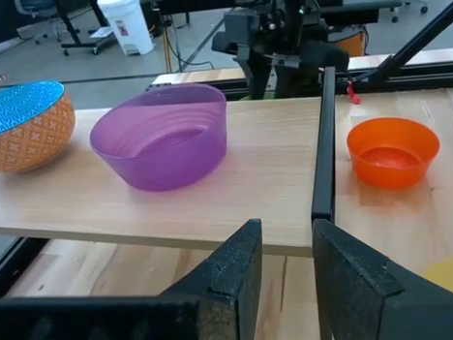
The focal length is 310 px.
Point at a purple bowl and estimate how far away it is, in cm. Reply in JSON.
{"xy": [161, 135], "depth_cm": 31.9}
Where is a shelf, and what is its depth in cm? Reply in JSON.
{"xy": [236, 184], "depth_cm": 25.4}
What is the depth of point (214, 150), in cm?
26.2
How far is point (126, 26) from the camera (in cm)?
345.3
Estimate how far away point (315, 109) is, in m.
0.320
